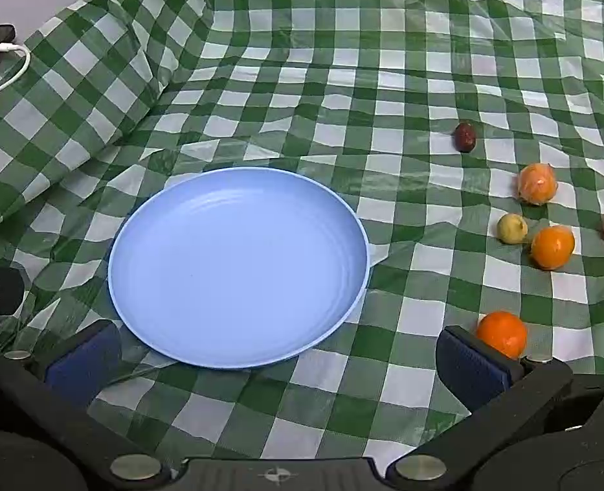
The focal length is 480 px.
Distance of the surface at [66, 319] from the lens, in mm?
327 millimetres
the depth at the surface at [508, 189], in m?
0.439 metres
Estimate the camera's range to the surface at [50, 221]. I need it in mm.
396 millimetres
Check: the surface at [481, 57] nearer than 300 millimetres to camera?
no
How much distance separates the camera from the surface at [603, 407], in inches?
2.7 inches
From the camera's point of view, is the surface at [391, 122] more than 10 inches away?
yes
